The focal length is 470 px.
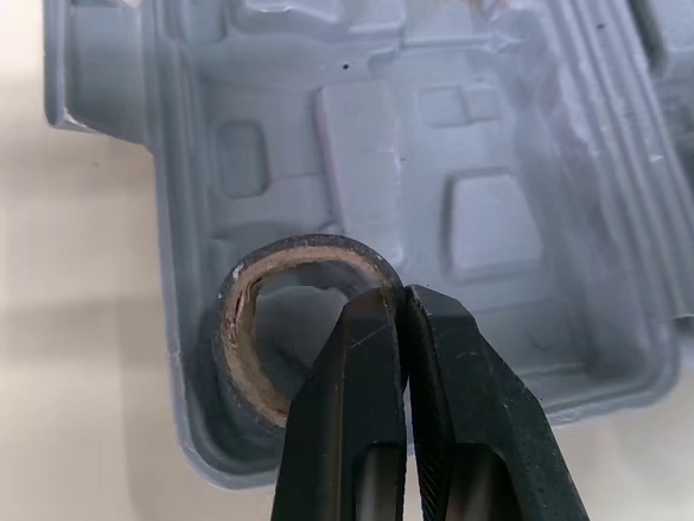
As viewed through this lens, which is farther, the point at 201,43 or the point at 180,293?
the point at 201,43

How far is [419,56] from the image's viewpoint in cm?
14.2

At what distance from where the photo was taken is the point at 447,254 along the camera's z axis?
0.411ft

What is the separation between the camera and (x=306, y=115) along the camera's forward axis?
0.13 meters

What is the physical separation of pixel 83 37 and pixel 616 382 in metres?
0.15

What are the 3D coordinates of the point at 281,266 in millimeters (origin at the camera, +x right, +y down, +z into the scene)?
(-14, 1, 101)

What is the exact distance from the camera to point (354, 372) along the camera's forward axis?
67 millimetres

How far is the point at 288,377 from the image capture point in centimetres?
10.8

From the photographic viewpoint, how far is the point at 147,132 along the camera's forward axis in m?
0.11

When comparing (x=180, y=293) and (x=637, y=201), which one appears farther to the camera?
(x=637, y=201)

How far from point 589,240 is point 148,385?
0.401ft

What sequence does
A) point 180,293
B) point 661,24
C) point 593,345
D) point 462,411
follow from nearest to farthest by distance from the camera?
point 462,411 → point 180,293 → point 593,345 → point 661,24

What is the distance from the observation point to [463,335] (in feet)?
0.25

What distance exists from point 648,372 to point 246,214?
0.353 ft

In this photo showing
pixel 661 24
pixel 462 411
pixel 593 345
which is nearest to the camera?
pixel 462 411

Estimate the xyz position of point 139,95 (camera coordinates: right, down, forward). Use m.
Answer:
(-0.050, -0.040, 0.112)

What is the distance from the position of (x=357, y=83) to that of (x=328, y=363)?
0.285 ft

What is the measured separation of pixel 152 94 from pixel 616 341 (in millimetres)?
134

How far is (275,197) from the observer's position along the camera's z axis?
4.84 inches

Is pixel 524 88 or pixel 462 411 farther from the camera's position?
pixel 524 88

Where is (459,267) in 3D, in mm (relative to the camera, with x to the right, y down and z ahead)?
(30, 2, 125)

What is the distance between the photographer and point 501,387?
0.07 metres

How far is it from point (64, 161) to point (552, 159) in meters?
0.14
